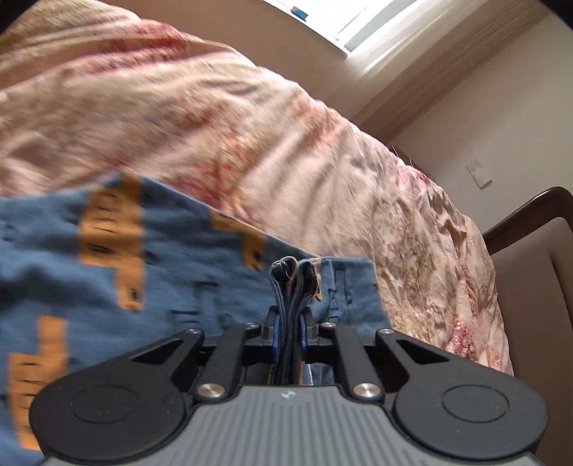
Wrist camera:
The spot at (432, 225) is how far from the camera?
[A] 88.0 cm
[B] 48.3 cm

[B] 48.3 cm

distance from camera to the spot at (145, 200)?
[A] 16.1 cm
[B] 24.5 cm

[A] 16.1 cm

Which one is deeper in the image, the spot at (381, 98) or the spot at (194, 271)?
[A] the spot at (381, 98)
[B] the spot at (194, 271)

[A] the spot at (381, 98)

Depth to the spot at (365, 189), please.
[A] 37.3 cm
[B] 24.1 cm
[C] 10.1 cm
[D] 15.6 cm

[A] 37.3 cm

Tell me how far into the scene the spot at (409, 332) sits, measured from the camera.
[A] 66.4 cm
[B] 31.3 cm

[B] 31.3 cm

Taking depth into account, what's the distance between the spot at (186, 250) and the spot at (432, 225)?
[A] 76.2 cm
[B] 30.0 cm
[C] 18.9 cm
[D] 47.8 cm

[D] 47.8 cm

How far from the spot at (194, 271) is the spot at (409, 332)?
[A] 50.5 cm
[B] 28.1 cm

[B] 28.1 cm

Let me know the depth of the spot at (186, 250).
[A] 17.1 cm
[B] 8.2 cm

[A] 17.1 cm

